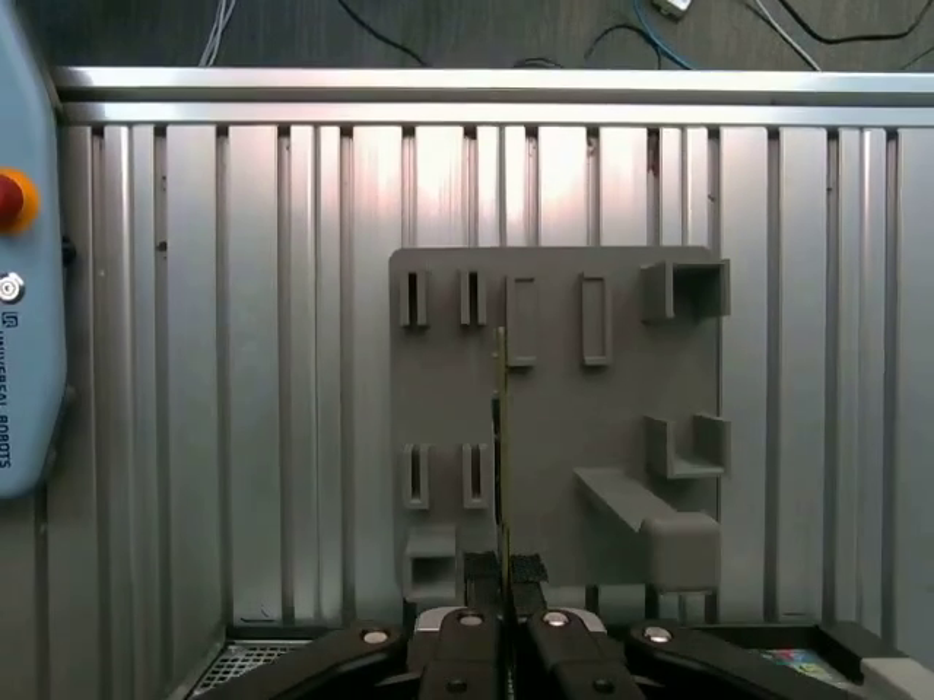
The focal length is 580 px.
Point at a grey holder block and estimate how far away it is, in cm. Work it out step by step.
Pixel: (708, 458)
Endpoints: (644, 446), (728, 446)
Apparent size = 728 - 644 = 84 px
Actual size: about 4.9 cm
Depth = focal length * actual size / apparent size = 580 * 4.9 / 84 = 33.8 cm
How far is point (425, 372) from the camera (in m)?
0.366
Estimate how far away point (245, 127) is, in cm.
36.9
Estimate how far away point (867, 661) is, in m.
0.322
